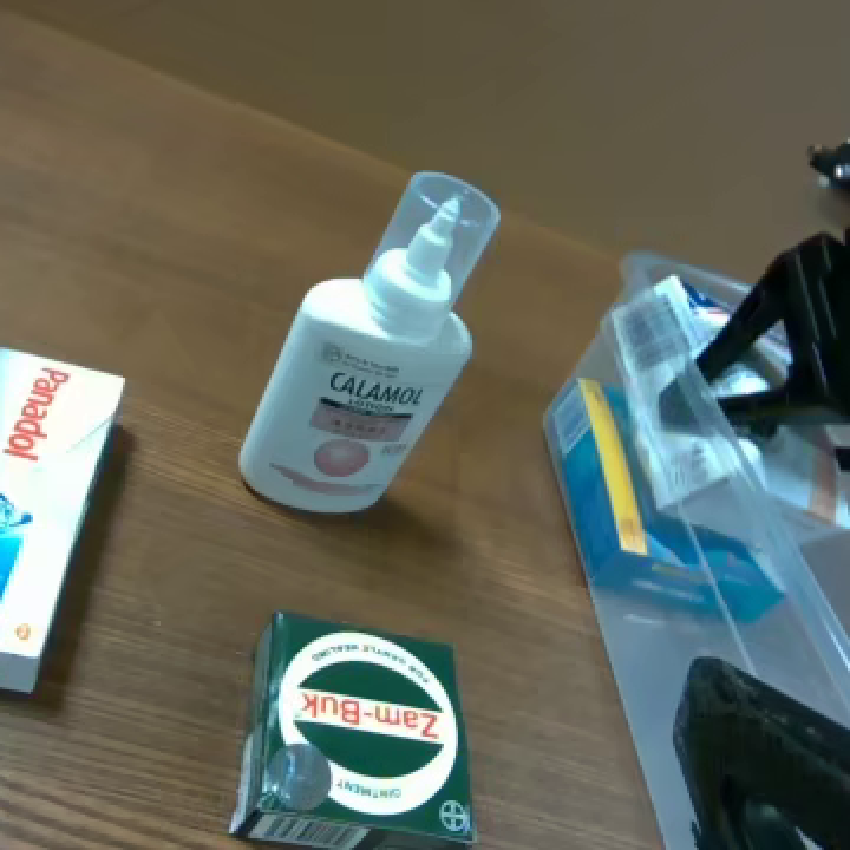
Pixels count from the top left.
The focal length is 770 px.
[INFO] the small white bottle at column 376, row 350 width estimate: 6.0 cm
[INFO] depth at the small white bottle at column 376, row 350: 25.1 cm
